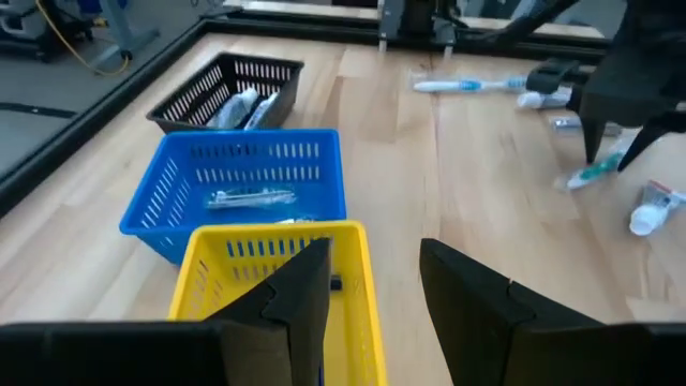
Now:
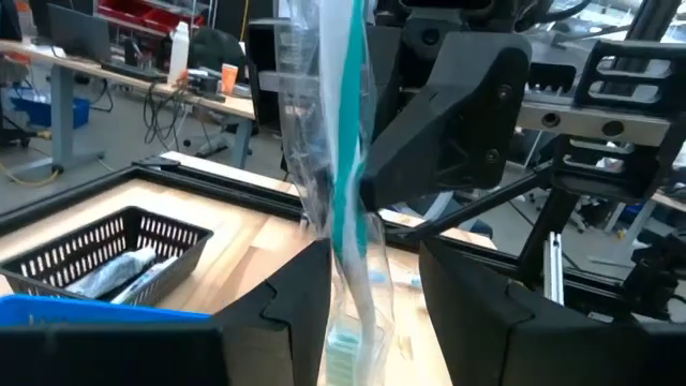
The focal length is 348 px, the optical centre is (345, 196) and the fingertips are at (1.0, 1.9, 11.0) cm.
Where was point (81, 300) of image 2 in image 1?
[223, 131]
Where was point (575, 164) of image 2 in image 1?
out of view
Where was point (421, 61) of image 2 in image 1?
out of view
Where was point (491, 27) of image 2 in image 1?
out of view
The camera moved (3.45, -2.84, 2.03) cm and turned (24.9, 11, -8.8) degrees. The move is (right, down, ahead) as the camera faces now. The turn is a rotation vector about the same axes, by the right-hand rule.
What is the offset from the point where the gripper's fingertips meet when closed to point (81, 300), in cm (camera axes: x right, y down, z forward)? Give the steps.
Same point in image 1: (223, 131)
Lens distortion: small
Without the rotation = (223, 131) rotated by (-24.9, -11, 8.8) degrees = (141, 260)
Disparity in x = 141 - 81 = 60 px
Pixels from centre = 141 - 345 = -204 px
Depth = (focal length * move right - pixels from centre * move ahead) / disparity = (348 * 3.45 - (-204) * 2.03) / 60 = (1200.6 - (-414.12)) / 60 = 1614.72 / 60 = 26.9 cm
Right of the camera ~ -20.7 cm
Down from the camera ~ 8.2 cm
From the fingertips = (right, down, depth) - fingertips = (-20.7, 8.2, 26.9) - (1.0, 1.9, 11.0) = (-21.7, 6.3, 15.9) cm
Would the fingertips close on that exact spot? no
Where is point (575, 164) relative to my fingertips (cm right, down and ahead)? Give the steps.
Same point in image 1: out of view, so can't triangulate
Depth by eye ~ 15.1 cm
Right of the camera = (x - centre x) * depth / focal length = (575 - 345) * 15.1 / 348 = 10.0 cm
Down from the camera = (y - centre y) * depth / focal length = (164 - 196) * 15.1 / 348 = -1.4 cm
From the fingertips = (right, down, depth) - fingertips = (10.0, -1.4, 15.1) - (1.0, 1.9, 11.0) = (9.0, -3.3, 4.1) cm
Would the fingertips close on that exact spot? no
